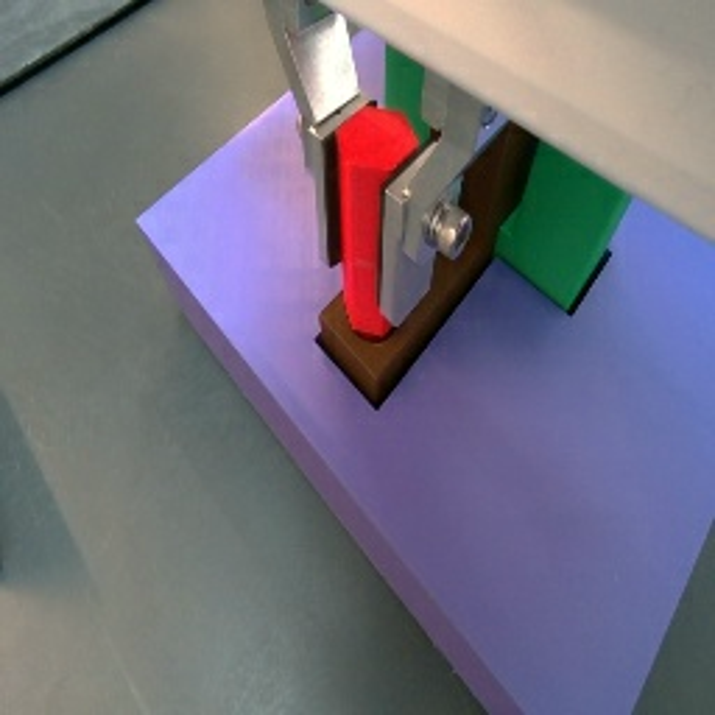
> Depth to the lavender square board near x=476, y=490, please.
14.4 cm
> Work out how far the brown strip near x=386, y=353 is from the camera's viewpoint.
15.4 cm
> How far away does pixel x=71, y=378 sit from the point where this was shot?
23.1 cm
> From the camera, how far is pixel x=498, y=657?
12.5 cm
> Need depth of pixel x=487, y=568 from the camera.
13.4 cm
